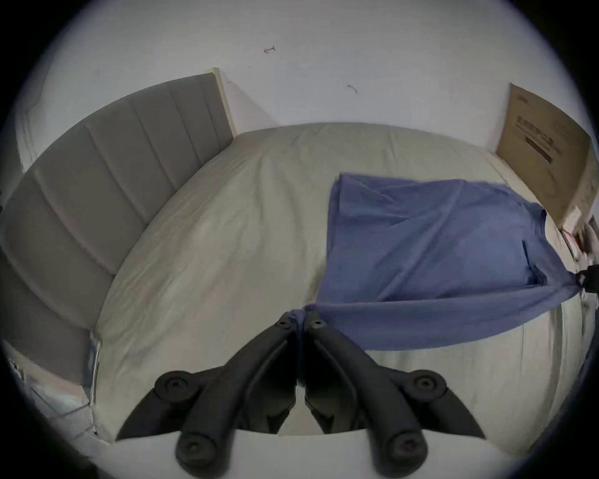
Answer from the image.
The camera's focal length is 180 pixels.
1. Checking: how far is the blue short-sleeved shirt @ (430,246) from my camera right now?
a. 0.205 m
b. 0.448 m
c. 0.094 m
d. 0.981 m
a
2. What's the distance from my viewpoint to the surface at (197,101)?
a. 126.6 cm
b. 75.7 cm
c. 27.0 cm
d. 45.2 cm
d
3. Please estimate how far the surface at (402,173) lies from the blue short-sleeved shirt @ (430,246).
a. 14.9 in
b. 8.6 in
b
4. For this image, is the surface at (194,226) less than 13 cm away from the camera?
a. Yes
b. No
b
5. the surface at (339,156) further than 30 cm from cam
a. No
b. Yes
b
